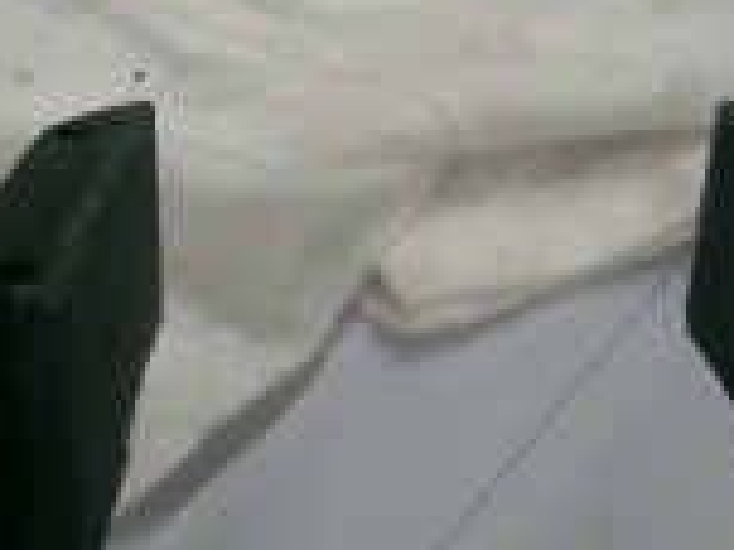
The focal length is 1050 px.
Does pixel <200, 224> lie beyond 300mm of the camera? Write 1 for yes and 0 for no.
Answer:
0
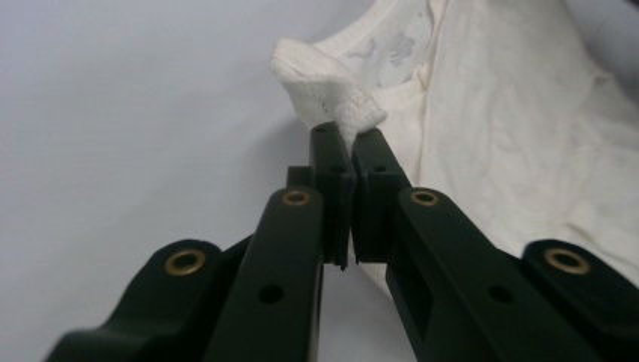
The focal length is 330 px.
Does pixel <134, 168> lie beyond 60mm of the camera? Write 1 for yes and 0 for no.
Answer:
1
